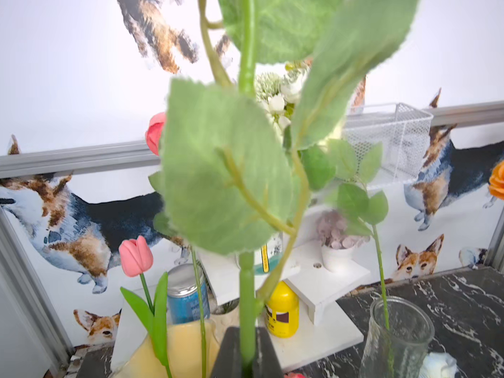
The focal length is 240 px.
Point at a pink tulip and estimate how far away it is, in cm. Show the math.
Pixel: (135, 255)
Edges: (130, 239), (141, 273)
Span in pixels = sqrt((141 - 130)^2 + (273 - 239)^2) = 36 px
Physical span: about 4.2 cm
Distance = focal length * physical span / span in pixels = 240 * 4.2 / 36 = 28.0 cm
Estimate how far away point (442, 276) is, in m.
0.673
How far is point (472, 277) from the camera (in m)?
0.661
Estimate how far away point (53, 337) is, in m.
0.539
